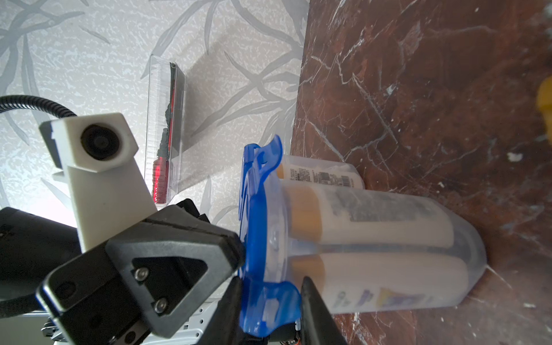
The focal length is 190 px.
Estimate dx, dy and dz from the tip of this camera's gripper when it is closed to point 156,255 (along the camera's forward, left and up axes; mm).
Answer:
(11, 63, 9)

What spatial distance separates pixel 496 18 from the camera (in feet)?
0.412

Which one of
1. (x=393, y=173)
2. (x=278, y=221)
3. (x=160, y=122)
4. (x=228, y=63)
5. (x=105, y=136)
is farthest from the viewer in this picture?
(x=228, y=63)

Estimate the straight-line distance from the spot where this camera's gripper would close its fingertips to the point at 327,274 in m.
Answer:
0.029

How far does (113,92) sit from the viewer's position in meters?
0.549

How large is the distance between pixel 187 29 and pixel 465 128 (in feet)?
2.151

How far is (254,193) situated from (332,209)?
0.046 metres

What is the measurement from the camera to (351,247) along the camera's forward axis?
106 millimetres

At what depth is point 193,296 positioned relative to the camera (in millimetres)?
106

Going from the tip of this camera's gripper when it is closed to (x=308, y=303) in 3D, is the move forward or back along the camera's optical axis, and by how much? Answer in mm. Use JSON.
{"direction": "back", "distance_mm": 20}

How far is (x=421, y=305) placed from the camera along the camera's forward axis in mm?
119

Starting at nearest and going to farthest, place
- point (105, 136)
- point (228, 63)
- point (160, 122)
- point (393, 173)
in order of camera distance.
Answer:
1. point (105, 136)
2. point (393, 173)
3. point (160, 122)
4. point (228, 63)

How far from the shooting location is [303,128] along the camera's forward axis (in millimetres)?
481

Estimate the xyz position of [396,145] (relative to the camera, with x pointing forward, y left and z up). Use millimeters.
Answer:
(195, -128, 26)

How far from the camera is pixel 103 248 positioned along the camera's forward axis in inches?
4.50

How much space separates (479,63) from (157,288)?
25.0 cm

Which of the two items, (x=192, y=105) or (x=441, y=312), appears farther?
(x=192, y=105)

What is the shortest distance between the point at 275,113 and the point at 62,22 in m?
0.601

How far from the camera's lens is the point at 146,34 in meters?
0.536

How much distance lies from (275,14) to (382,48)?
47.2 centimetres

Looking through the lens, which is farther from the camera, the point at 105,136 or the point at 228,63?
the point at 228,63

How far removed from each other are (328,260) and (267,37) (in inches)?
25.26

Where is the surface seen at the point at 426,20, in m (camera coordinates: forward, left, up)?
(0.173, -0.141, 0.127)

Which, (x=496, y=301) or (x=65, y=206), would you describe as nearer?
(x=496, y=301)

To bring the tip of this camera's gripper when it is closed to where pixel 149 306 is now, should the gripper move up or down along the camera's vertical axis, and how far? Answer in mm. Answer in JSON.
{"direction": "down", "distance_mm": 23}

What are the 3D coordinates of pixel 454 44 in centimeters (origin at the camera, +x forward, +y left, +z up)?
(14.9, -14.2, 9.3)

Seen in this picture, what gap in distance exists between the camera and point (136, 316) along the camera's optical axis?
0.407 ft
